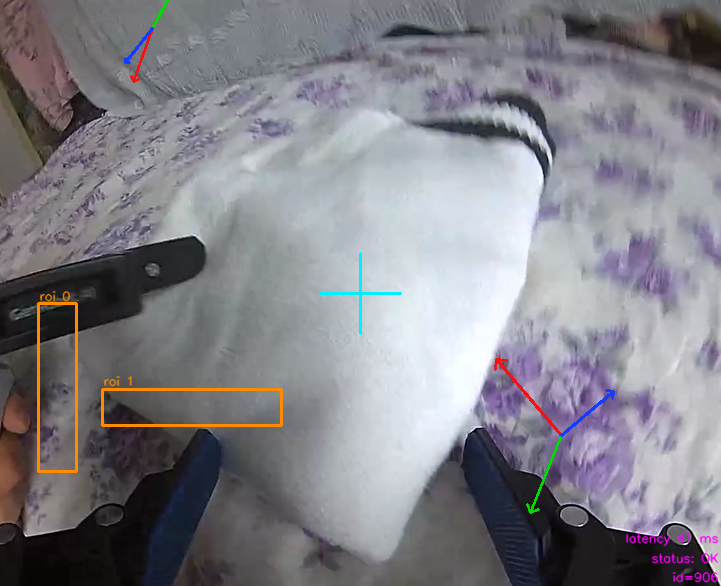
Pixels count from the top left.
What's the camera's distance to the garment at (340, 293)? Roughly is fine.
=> approx. 111 mm
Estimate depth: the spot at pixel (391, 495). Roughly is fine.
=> approx. 90 mm
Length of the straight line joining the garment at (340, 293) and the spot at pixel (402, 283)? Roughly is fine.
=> approx. 17 mm
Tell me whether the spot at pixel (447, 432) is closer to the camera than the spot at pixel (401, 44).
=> yes
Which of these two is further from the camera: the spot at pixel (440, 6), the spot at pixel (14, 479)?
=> the spot at pixel (440, 6)
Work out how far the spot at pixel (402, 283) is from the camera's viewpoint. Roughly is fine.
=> approx. 112 mm
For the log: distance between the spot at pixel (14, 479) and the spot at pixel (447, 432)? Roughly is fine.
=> approx. 194 mm
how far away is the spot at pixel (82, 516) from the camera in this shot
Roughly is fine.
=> approx. 114 mm
